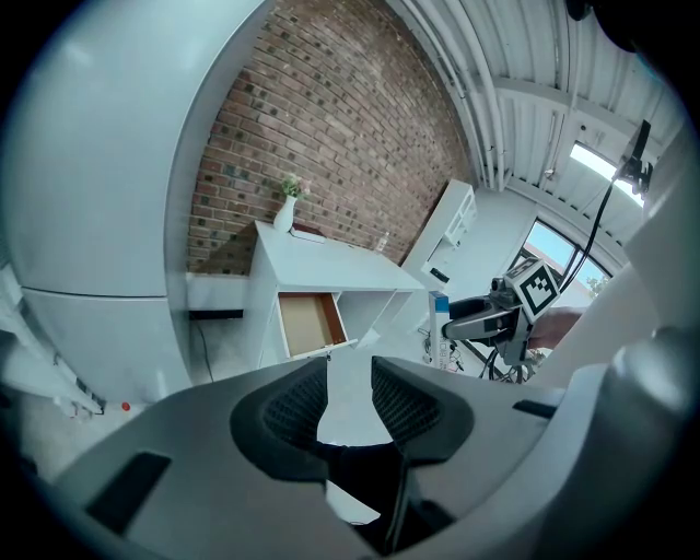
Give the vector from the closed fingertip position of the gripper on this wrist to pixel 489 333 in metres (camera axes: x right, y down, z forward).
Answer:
(0.187, 0.027, 0.077)

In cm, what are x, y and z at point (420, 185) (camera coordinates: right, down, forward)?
(75.8, -100.2, 160.0)

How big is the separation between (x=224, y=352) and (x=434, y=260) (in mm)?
2930

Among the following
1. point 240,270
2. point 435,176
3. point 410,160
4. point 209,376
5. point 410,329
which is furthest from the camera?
point 410,329

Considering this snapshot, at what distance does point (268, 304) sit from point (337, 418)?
33.91 inches

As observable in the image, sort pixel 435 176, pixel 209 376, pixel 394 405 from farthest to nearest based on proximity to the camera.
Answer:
pixel 435 176 → pixel 209 376 → pixel 394 405

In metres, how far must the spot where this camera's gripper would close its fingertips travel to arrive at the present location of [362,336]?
1.39

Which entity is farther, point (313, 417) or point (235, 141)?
point (235, 141)

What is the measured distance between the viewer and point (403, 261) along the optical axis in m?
2.33

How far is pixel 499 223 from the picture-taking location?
2.30m

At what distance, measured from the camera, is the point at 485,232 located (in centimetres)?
244.8

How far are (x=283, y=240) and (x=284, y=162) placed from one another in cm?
46.8

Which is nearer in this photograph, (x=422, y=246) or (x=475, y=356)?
(x=422, y=246)

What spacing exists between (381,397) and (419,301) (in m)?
2.12

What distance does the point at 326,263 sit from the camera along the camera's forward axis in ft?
2.83

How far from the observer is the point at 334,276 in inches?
30.40

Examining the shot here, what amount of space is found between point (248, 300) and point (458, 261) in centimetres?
316.3

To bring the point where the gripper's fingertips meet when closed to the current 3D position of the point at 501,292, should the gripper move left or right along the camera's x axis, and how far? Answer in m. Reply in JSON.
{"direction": "right", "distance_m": 0.240}

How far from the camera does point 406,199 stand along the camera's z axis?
5.258 ft

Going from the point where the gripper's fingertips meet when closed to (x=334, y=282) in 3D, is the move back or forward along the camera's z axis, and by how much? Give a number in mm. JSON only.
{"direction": "forward", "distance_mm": 608}

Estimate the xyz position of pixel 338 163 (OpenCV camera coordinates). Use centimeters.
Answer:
(-8.7, -77.2, 99.6)

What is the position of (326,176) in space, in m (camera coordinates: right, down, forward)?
(-0.168, -0.676, 1.010)

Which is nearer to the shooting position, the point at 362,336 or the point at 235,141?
the point at 235,141

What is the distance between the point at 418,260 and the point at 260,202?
1.87 meters

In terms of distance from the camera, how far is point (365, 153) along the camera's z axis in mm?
1056

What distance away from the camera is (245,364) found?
0.90m

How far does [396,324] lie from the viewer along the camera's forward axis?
2.22 meters
